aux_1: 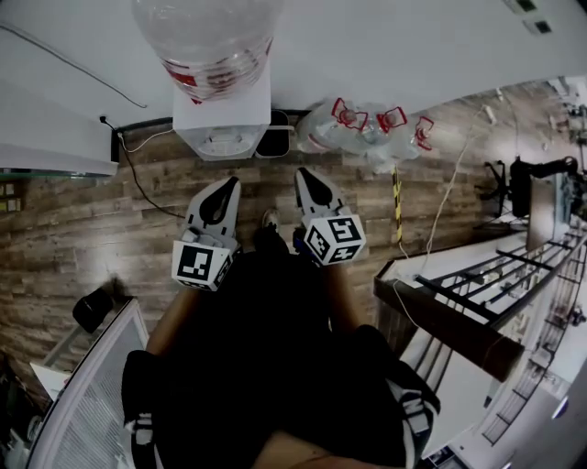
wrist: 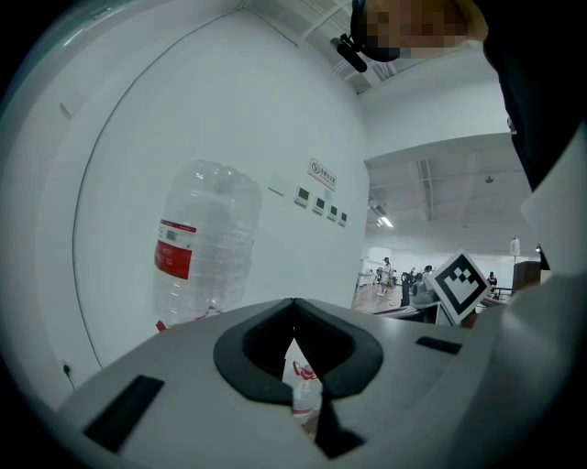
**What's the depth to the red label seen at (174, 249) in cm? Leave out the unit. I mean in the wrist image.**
20.8

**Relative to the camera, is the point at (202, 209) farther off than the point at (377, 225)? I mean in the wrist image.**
no

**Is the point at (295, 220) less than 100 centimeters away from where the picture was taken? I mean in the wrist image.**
yes

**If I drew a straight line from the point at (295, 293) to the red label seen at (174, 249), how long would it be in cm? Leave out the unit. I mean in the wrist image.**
60.4

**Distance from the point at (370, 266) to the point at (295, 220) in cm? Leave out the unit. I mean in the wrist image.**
523.2

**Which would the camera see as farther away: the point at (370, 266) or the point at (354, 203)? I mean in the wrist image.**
point at (370, 266)

